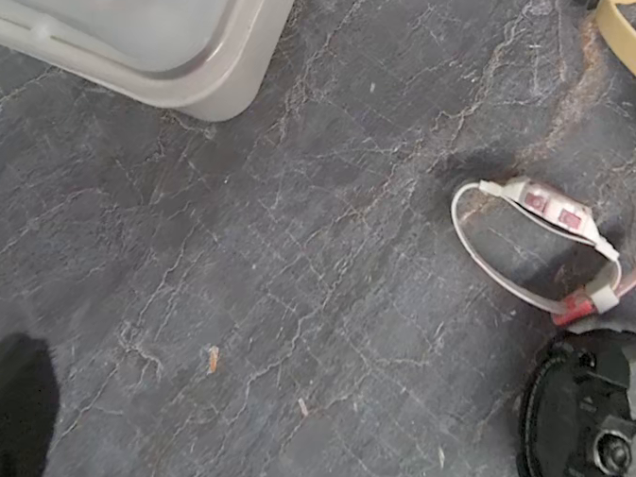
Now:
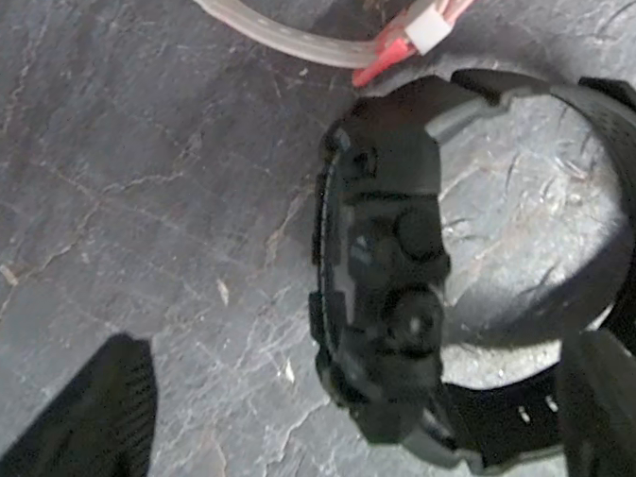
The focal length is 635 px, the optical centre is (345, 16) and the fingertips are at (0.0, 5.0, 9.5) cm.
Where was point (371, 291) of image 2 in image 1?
[593, 431]
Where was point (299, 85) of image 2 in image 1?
[509, 321]
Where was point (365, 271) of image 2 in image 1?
[591, 417]
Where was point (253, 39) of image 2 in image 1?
[494, 282]
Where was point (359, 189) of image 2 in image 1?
[582, 373]
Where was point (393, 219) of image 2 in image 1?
[607, 393]
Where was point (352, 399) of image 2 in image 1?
out of view
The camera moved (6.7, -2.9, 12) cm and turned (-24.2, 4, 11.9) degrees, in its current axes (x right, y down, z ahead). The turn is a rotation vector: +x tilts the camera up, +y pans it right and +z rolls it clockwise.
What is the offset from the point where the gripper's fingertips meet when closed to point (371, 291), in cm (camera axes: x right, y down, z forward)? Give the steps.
In image 1: (593, 431)
Lens distortion: small, but non-square pixels can throw off triangulation
Estimated depth ≈ 10.3 cm
Right of the camera ≈ 0.4 cm
Down from the camera ≈ 4.2 cm
From the fingertips = (right, down, depth) − fingertips = (0.4, 4.2, 10.3) − (0.0, 5.0, 9.5) = (0.4, -0.8, 0.8) cm
Would the fingertips close on that exact spot? maybe
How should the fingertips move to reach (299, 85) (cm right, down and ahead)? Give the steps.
In image 1: (509, 321)
Lens distortion: small
Without the rotation = (509, 321) rotated by (24.2, -4, -11.9) degrees = (477, 1)
Shift in x = 477 − 299 = 178 px
Pixels from centre = 477 − 345 = 132 px
Depth = (focal length × move right − pixels from centre × move ahead) / shift = (635 × 6.7 − 132 × 12) / 178 = (4254.5 − 1584) / 178 = 2670.5 / 178 = 15.0 cm
Right of the camera = (x − centre x) × depth / focal length = (299 − 345) × 15.0 / 635 = -1.1 cm
Down from the camera = (y − centre y) × depth / focal length = (85 − 16) × 15.0 / 635 = 1.6 cm
From the fingertips = (right, down, depth) − fingertips = (-1.1, 1.6, 15.0) − (0.0, 5.0, 9.5) = (-1.1, -3.4, 5.5) cm
Would the fingertips close on that exact spot? no
